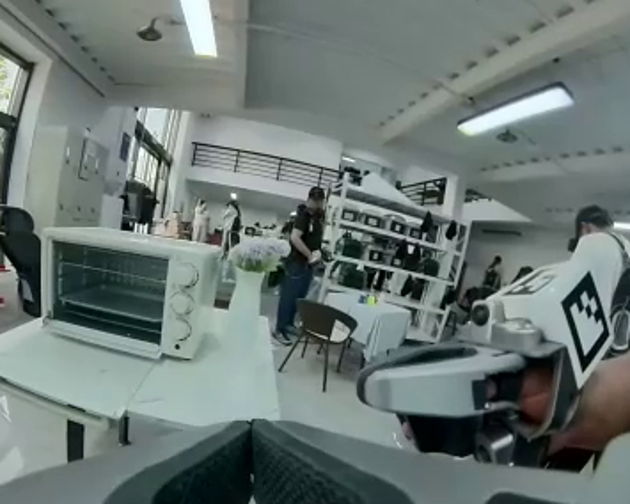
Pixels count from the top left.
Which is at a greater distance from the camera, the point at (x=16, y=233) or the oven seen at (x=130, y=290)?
point at (x=16, y=233)

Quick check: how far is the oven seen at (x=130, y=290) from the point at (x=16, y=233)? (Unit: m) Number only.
1.08

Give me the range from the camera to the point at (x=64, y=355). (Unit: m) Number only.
0.39

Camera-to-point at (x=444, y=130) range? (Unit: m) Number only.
3.45

